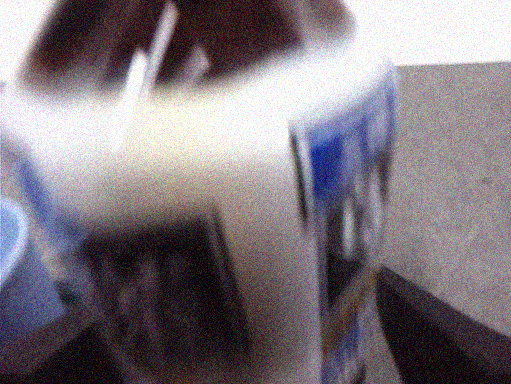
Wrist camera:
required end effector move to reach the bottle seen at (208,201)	Left: 8 mm / up: 55 mm / back: 64 mm.
